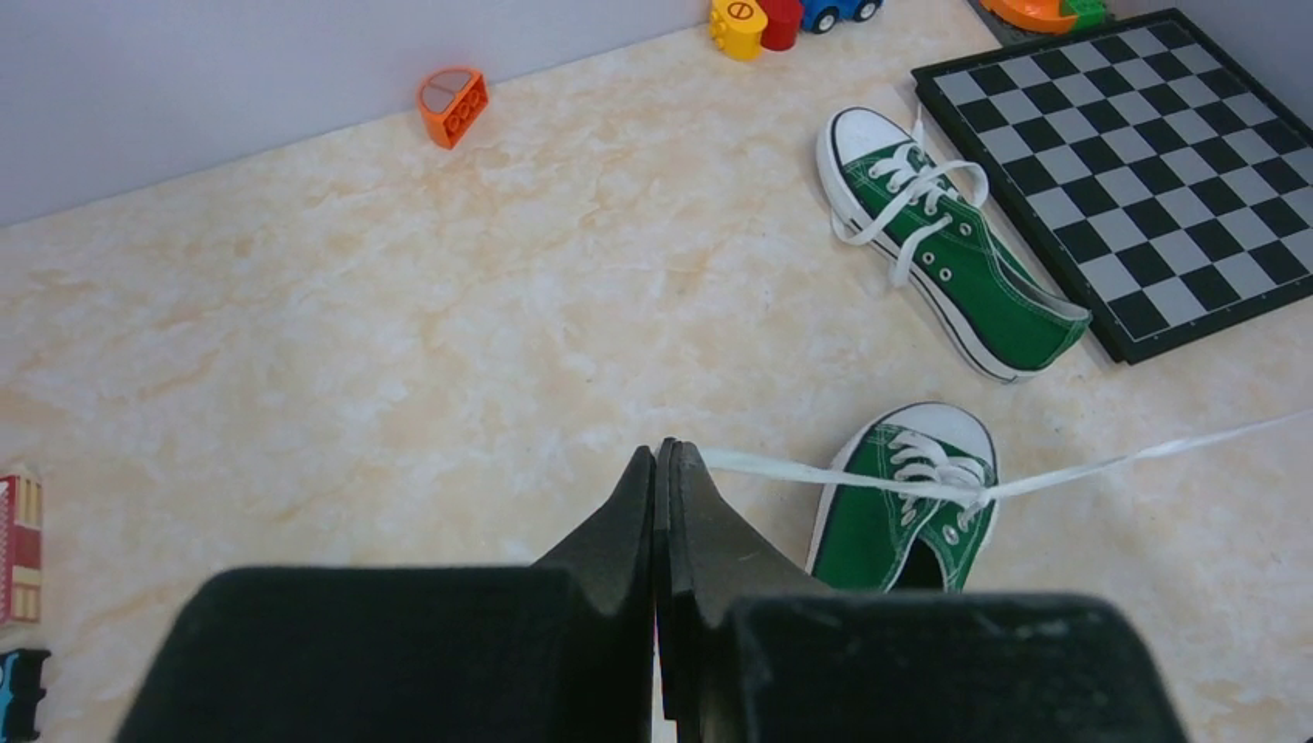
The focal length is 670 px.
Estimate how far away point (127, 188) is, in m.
0.52
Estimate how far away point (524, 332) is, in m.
0.49
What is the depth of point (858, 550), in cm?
37.0
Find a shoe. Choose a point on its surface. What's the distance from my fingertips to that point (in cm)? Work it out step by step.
Where the fingertips would meet: at (667, 459), depth ~ 14.9 cm
Shoe: at (900, 208), depth ~ 49.9 cm
Forward = object depth - fingertip depth = 49.9 - 14.9 = 35.0 cm
Right of the fingertips ~ 17.4 cm
Down from the fingertips ~ -14.2 cm
Straight-line distance = sqrt(forward**2 + right**2 + down**2) = sqrt(35.0**2 + 17.4**2 + (-14.2)**2) = 41.6 cm
